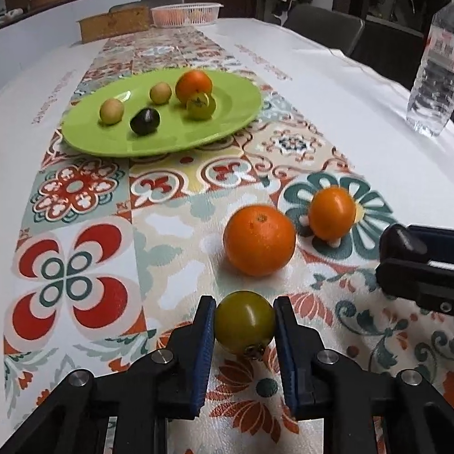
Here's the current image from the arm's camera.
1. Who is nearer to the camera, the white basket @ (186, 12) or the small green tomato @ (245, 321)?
The small green tomato.
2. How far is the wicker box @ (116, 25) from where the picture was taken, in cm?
68.3 cm.
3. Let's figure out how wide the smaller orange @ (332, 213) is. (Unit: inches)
1.2 in.
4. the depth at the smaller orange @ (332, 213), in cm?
15.9 cm.
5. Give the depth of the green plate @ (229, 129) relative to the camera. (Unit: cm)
22.1 cm.
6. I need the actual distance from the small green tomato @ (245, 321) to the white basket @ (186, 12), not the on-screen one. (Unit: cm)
98.6 cm.
